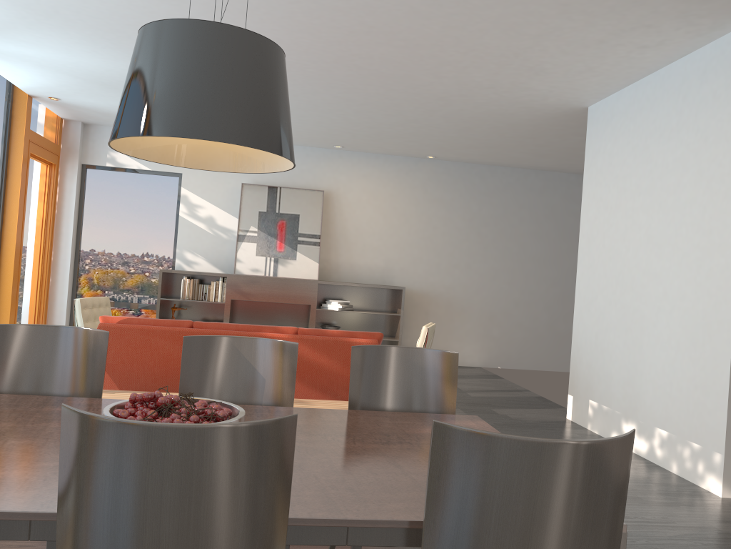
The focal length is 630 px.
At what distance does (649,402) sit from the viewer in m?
5.01

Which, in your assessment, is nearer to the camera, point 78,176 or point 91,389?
point 91,389

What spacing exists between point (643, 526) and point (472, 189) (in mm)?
6861

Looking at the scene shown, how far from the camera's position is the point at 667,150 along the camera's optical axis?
5016mm

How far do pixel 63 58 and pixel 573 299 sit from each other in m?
7.80

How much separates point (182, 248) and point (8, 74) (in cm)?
324

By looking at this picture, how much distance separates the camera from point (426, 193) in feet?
32.0

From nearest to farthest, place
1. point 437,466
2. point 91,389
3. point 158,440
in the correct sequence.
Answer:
point 158,440, point 437,466, point 91,389

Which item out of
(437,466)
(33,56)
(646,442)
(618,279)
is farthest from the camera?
(33,56)

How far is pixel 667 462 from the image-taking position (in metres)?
4.73

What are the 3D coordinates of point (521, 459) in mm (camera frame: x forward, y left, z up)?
(1280, -315, -384)

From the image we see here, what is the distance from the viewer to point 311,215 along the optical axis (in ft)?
30.5

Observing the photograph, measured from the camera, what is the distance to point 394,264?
967 cm

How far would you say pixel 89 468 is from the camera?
1207 mm

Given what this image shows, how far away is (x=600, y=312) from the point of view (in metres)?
5.87

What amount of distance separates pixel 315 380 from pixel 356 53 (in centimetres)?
275

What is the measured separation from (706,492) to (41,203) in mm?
8302

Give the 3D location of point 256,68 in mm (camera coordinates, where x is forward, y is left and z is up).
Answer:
(1822, 313, 577)

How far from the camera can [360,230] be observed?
9599 mm

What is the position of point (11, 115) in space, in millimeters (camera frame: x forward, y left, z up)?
(7557, 4231, 1830)

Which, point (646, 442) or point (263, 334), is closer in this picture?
point (263, 334)

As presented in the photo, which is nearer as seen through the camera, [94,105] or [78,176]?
[94,105]

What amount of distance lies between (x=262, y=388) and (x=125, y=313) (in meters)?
7.17
